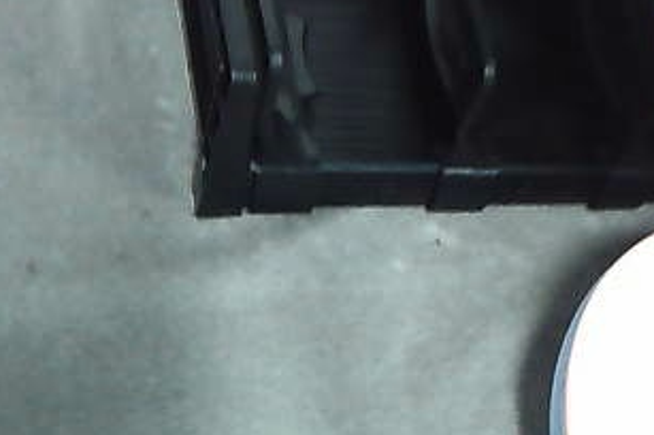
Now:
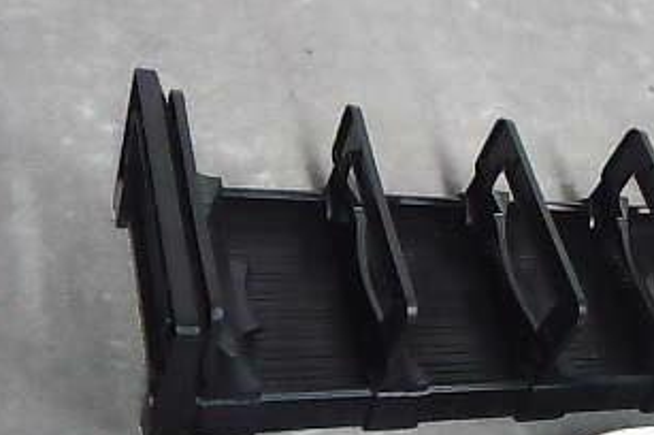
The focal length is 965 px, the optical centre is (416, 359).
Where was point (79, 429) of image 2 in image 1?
[128, 193]
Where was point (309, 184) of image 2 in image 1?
out of view
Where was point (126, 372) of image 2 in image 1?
[176, 134]
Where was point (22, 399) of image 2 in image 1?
[66, 157]
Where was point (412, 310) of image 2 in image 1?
[488, 71]
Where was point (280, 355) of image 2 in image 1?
[339, 123]
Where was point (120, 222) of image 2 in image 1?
out of view
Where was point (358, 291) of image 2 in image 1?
[426, 56]
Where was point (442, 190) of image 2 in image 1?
out of view
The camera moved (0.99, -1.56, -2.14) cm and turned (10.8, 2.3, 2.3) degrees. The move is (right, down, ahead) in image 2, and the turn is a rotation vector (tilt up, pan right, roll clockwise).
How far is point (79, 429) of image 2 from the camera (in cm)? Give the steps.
Match in image 1: (128, 193)
Lens distortion: small
Corrected for the turn = (128, 193) rotated by (-10.8, -2.3, -2.3) degrees = (87, 388)
Shift in y = 388 - 429 = -41 px
Pixels from centre = 388 - 359 = 29 px
Depth = (focal length × move down - pixels from centre × move ahead) / shift = (965 × (-1.56) - 29 × (-2.14)) / (-41) = (-1505.4 - (-62.06)) / (-41) = -1443.34 / (-41) = 35.2 cm
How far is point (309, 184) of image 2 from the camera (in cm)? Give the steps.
Match in image 1: out of view, so can't triangulate
Depth ≈ 46.5 cm
